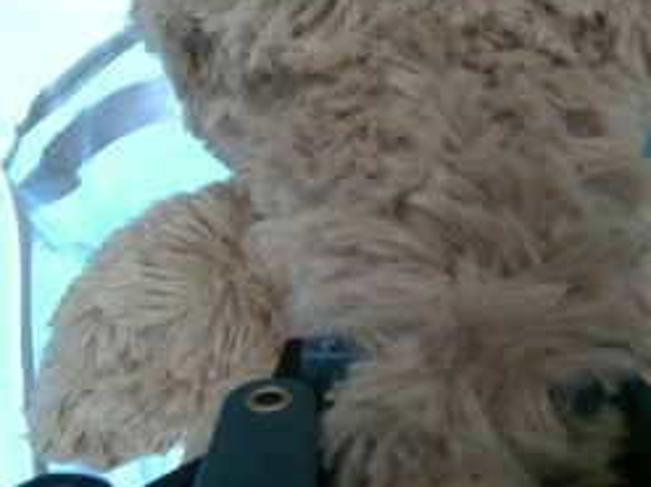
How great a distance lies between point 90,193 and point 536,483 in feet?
1.308

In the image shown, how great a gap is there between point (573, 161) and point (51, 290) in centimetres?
38.7

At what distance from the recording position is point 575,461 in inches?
2.76

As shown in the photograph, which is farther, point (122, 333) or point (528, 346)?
point (122, 333)

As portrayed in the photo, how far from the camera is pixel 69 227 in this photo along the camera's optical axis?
0.411 metres

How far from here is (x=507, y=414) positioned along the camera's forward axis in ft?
0.246

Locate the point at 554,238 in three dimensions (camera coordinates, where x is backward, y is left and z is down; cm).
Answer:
(-8.5, -3.5, -0.1)

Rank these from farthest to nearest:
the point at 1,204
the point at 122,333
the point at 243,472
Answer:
the point at 1,204, the point at 122,333, the point at 243,472

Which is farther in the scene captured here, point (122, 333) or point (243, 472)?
point (122, 333)

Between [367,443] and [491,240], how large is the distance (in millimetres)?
35

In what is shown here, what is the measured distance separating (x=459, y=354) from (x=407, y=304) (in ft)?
0.035

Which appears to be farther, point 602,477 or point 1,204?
point 1,204

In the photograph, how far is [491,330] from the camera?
0.263ft

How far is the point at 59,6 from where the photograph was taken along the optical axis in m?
0.435

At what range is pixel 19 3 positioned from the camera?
0.433 metres

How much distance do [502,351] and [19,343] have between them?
389 millimetres

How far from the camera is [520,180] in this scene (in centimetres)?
8.7

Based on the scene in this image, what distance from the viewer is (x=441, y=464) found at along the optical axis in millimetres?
72

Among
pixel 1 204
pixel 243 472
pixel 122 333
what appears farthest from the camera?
pixel 1 204

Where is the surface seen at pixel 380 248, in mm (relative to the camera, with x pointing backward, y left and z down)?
(-88, -9, 1)

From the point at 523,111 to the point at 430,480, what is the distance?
58 mm

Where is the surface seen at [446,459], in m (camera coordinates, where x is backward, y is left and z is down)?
(-0.072, -0.016, 0.028)

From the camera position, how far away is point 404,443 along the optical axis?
74 mm
